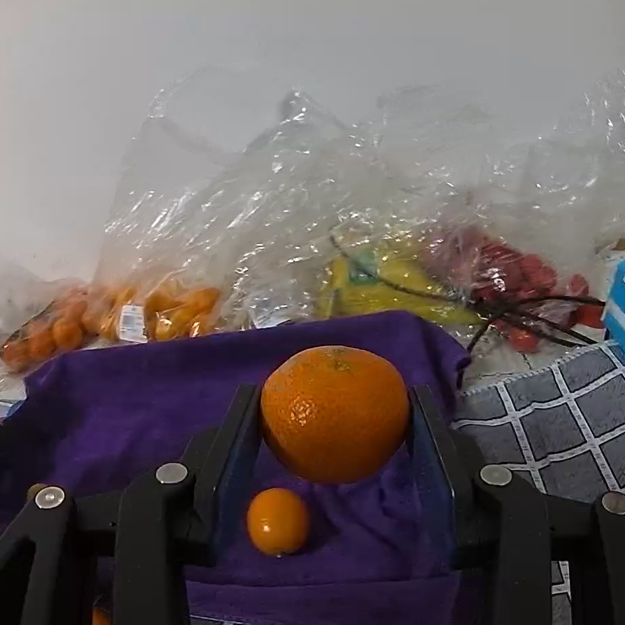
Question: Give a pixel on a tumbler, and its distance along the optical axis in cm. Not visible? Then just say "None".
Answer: None

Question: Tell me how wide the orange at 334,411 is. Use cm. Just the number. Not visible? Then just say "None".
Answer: 3.9

